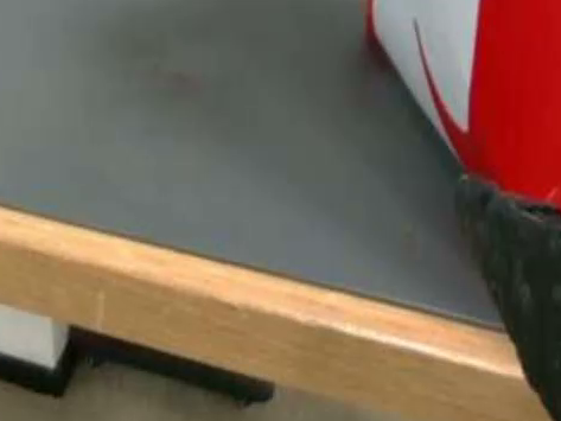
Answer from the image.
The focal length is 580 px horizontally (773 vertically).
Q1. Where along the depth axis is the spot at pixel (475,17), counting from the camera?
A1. 21 cm

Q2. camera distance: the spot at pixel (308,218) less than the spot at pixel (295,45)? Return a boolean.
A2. True

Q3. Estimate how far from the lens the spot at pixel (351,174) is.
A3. 28 cm

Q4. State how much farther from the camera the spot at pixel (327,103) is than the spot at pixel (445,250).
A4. 9 cm

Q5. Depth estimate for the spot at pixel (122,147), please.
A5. 26 cm

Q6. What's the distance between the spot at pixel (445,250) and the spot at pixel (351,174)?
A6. 5 cm

